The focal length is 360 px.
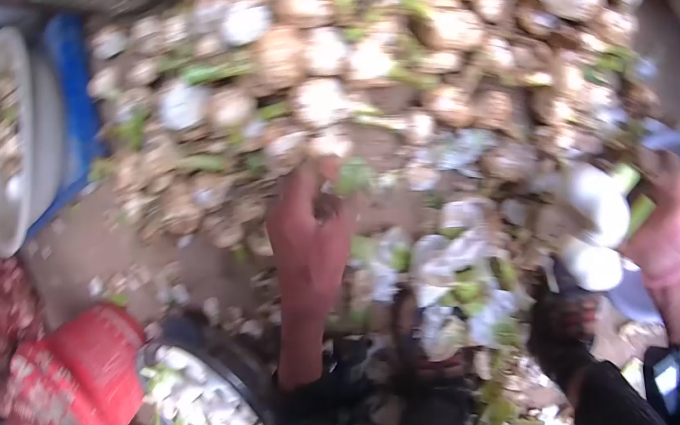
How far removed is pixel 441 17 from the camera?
0.973 feet

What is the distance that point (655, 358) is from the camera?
183mm

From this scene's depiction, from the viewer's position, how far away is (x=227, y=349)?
506 millimetres

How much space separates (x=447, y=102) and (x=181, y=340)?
49.7 cm

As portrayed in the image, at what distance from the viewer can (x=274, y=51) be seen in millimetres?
277

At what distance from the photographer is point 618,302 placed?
0.322 meters

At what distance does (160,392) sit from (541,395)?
0.654 m

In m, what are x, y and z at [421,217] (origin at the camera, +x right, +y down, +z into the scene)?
(0.098, 0.005, 0.424)

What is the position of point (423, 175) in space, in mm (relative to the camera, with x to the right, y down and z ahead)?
(97, -44, 411)

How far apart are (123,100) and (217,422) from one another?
1.705 feet

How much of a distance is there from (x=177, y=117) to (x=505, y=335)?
459 mm

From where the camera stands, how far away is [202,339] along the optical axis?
49.2 centimetres

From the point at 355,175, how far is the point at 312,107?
131 mm

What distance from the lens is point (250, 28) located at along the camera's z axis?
25.5 cm

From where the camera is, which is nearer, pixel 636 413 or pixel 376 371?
pixel 636 413

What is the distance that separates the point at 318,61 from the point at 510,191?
256mm

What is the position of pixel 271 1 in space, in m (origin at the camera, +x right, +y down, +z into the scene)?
(-0.059, -0.173, 0.253)

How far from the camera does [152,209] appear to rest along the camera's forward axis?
0.438 metres

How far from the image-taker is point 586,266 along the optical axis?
238mm
